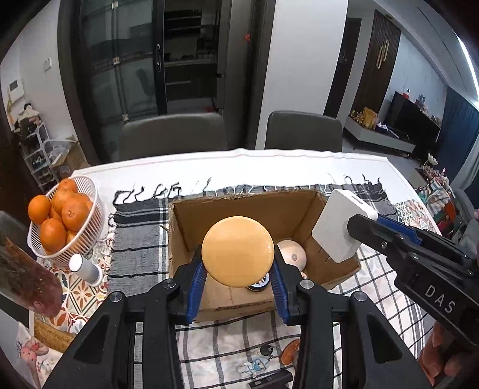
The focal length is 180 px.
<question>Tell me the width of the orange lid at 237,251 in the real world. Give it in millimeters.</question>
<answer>38 millimeters</answer>
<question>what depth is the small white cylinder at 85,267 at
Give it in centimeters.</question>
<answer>23.9 centimeters</answer>
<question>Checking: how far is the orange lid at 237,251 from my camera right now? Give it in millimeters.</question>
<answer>94 millimeters</answer>
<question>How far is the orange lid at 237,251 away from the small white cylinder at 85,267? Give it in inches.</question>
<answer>13.0 inches</answer>
